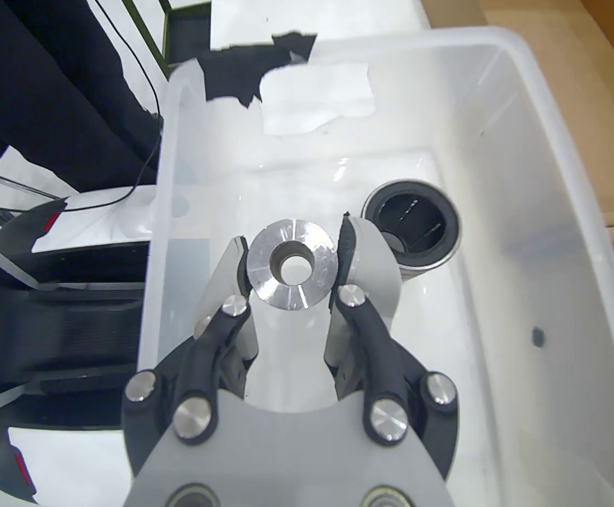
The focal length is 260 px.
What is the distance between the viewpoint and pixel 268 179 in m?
0.227

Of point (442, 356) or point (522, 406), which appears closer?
point (522, 406)

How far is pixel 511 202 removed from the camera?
14.4 centimetres

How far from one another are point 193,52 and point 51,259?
35.18 inches

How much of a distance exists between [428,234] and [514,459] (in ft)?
0.494

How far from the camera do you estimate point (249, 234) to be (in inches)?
8.54

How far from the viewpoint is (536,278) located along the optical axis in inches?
5.20

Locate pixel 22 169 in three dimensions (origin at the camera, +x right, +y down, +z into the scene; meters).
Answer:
(-1.066, -0.311, 0.875)

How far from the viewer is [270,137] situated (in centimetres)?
19.8

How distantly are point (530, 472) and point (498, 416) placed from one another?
0.109 feet

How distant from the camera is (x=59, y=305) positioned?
19.06 inches

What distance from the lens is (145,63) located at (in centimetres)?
111.5

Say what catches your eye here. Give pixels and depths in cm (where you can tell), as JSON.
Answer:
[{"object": "black bearing", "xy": [414, 229], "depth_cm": 16.5}, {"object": "metal ring", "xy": [289, 295]}, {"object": "clear bin", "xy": [513, 64]}]

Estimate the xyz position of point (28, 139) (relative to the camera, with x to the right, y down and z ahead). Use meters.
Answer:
(-0.475, -0.193, 0.396)

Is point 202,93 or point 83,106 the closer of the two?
point 202,93

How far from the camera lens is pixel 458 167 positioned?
0.648 ft

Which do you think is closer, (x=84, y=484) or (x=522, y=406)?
(x=522, y=406)

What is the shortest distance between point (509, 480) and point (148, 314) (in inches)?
9.22
